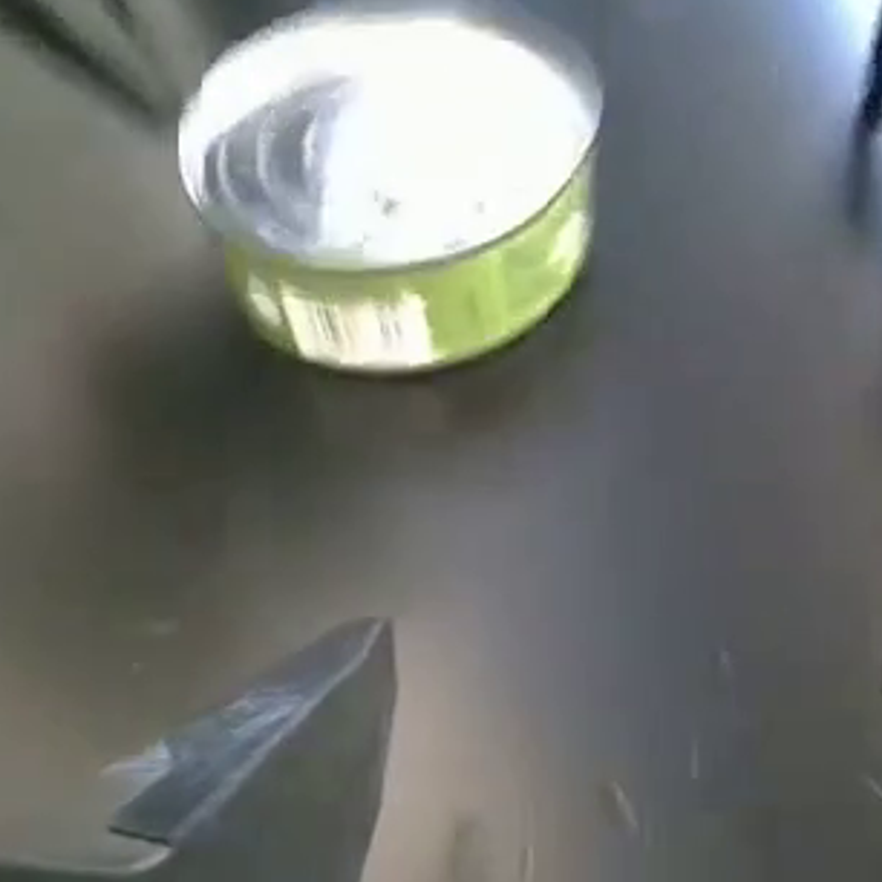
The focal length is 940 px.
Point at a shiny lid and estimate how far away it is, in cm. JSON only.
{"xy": [390, 125], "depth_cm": 19.9}
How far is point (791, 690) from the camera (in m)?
0.157
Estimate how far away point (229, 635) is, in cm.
16.5
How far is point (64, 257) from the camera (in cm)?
22.3
